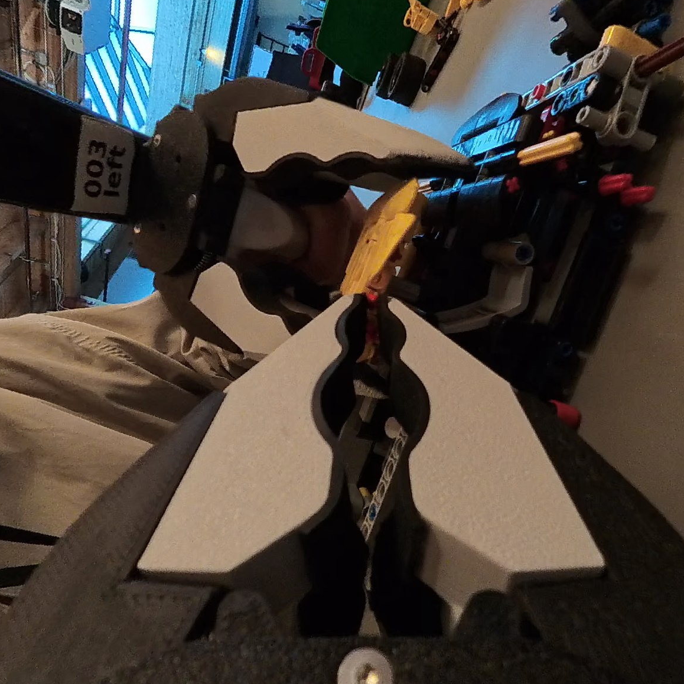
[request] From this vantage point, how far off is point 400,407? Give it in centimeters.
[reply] 10.9
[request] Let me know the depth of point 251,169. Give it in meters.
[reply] 0.191
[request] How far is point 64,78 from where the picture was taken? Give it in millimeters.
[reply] 4910
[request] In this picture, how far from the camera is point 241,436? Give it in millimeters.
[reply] 86
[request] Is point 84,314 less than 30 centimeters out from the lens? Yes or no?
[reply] No
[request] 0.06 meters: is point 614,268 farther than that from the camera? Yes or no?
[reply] Yes
